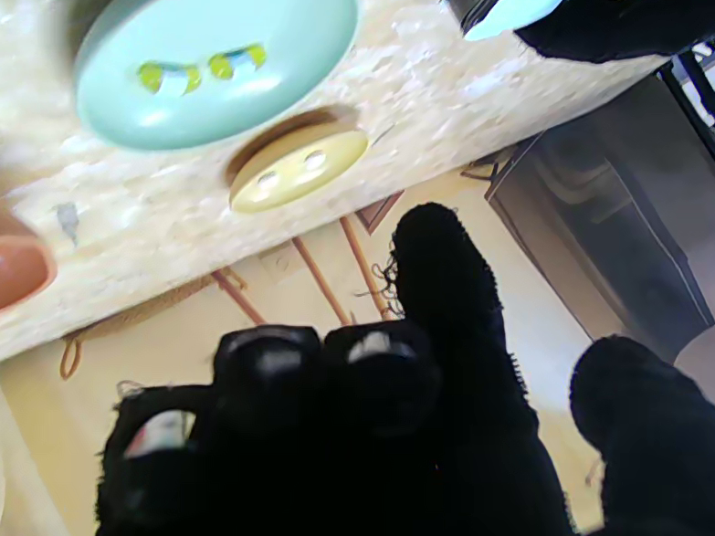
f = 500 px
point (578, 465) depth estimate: 0.60 metres
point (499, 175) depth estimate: 0.77 metres
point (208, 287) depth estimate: 0.58 metres
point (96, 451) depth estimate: 0.47 metres
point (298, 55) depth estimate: 0.21 metres
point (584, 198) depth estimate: 0.83 metres
